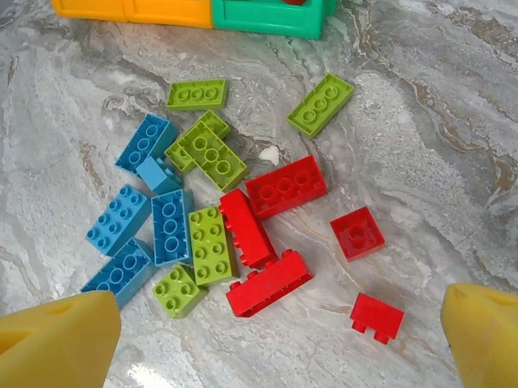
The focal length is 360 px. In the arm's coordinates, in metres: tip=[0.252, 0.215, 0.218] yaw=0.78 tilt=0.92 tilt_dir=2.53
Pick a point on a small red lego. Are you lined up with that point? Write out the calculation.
Small red lego: at (373, 314)
Spot straight below the gripper: (343, 329)
Gap right in the image ≈ 0.023 m
Gap up in the image ≈ 0.008 m
Image right, in the arm's axes = (cos(yaw), sin(yaw)) = (cos(0.78), sin(0.78)) = (0.711, 0.703)
Image up, in the arm's axes = (-sin(yaw), cos(yaw)) = (-0.703, 0.711)
Move = gap right · image right + gap up · image up = 0.023 · (0.711, 0.703) + 0.008 · (-0.703, 0.711) = (0.011, 0.022) m
Goal = tip + move = (0.252, 0.215) + (0.011, 0.022) = (0.263, 0.237) m
Length of the move = √(0.011² + 0.022²) = 0.025 m
Lined up (within 0.02 m)? 0.025 ≥ 0.02, so no
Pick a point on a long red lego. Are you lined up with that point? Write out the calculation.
Long red lego: at (284, 276)
Spot straight below the gripper: (343, 329)
Gap right in the image ≈ -0.037 m
Gap up in the image ≈ 0.037 m
Image right, in the arm's axes = (cos(yaw), sin(yaw)) = (cos(0.78), sin(0.78)) = (0.711, 0.703)
Image up, in the arm's axes = (-sin(yaw), cos(yaw)) = (-0.703, 0.711)
Move = gap right · image right + gap up · image up = -0.037 · (0.711, 0.703) + 0.037 · (-0.703, 0.711) = (-0.052, 0.000) m
Goal = tip + move = (0.252, 0.215) + (-0.052, 0.000) = (0.200, 0.215) m
Length of the move = √((-0.052)² + 0.000²) = 0.052 m
Lined up (within 0.02 m)? 0.052 ≥ 0.02, so no
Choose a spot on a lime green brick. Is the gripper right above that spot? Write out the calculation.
Lime green brick: at (331, 95)
Spot straight below the gripper: (343, 329)
Gap right in the image ≈ 0.009 m, ignoring height (the point only appears left of the landing spot because of the viewpoint)
Gap up in the image ≈ 0.206 m
Image right, in the arm's axes = (cos(yaw), sin(yaw)) = (cos(0.78), sin(0.78)) = (0.711, 0.703)
Image up, in the arm's axes = (-sin(yaw), cos(yaw)) = (-0.703, 0.711)
Move = gap right · image right + gap up · image up = 0.009 · (0.711, 0.703) + 0.206 · (-0.703, 0.711) = (-0.138, 0.153) m
Goal = tip + move = (0.252, 0.215) + (-0.138, 0.153) = (0.114, 0.368) m
Length of the move = √((-0.138)² + 0.153²) = 0.206 m
Lined up (within 0.02 m)? 0.206 ≥ 0.02, so no
